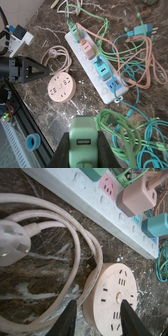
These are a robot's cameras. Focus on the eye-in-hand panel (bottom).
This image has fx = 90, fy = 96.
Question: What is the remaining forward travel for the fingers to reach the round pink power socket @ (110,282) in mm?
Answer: 41 mm

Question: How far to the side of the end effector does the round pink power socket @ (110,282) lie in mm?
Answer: right 19 mm

